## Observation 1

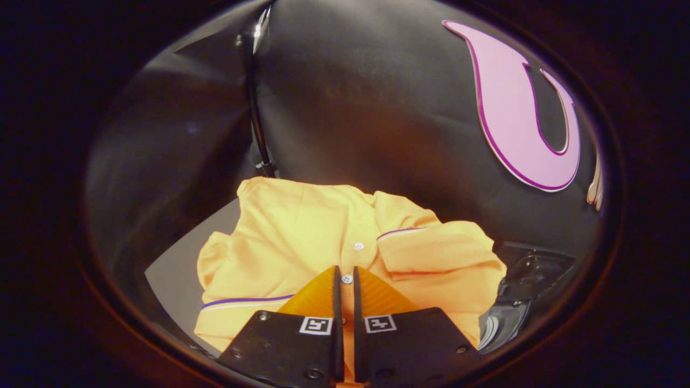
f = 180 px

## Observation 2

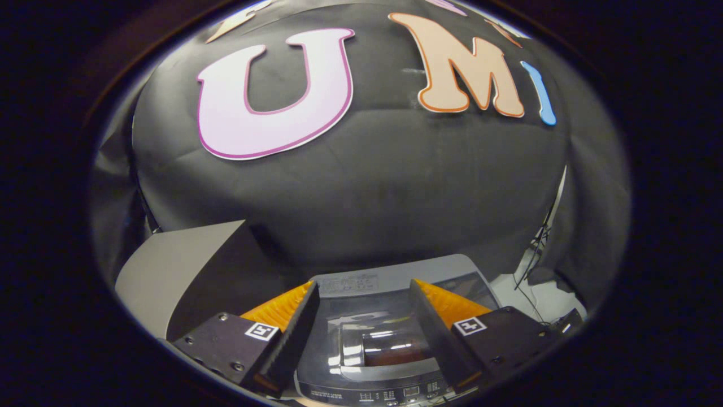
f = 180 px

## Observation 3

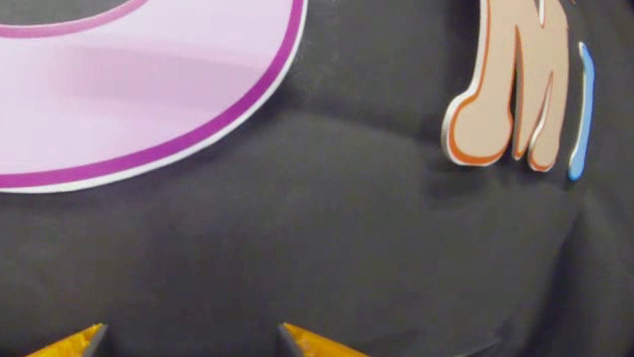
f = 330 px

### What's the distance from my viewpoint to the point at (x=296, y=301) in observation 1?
~8.4 centimetres

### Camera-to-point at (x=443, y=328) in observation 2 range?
~7.3 centimetres

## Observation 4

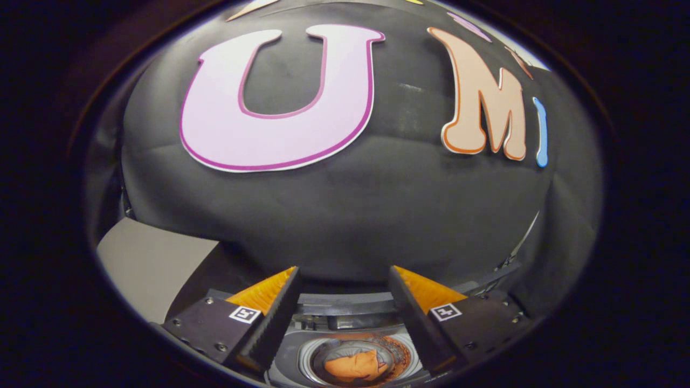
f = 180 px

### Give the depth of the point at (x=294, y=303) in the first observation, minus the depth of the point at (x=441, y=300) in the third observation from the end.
-2.5 centimetres

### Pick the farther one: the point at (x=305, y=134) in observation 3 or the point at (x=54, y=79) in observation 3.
The point at (x=305, y=134) in observation 3

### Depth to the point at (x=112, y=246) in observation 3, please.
~12.0 centimetres

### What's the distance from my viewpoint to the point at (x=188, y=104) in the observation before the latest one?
~12.3 centimetres

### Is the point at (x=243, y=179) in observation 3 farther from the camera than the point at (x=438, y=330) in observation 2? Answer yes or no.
Yes

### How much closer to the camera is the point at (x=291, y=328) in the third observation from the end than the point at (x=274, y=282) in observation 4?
4.2 centimetres

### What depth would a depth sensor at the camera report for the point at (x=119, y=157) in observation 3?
~11.5 centimetres

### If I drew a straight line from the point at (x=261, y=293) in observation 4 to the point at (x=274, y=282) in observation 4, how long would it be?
~2.1 centimetres

